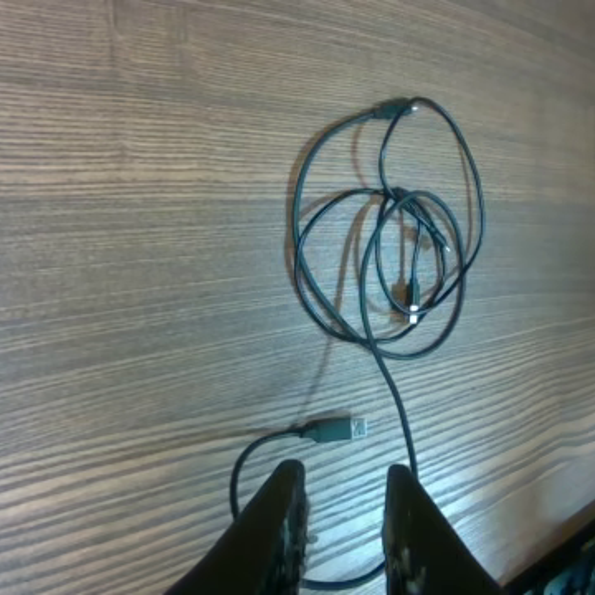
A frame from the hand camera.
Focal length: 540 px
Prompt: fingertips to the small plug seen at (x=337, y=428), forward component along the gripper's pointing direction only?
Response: 20.6cm.

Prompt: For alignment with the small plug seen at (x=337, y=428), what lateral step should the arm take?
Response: 0.9cm to the left.

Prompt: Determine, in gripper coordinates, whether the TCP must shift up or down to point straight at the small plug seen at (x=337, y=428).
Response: Down.

